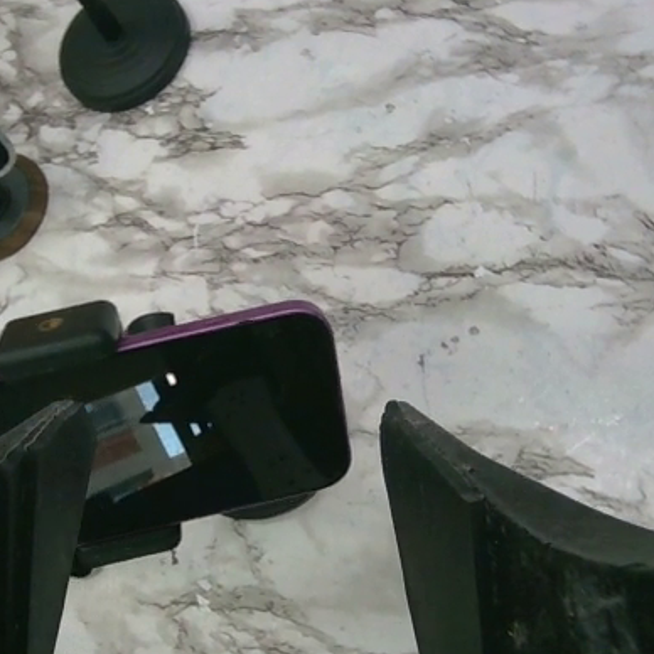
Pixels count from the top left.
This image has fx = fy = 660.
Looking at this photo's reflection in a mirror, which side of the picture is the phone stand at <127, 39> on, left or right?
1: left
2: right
2

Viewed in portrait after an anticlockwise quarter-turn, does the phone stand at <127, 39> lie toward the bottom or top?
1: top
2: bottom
2

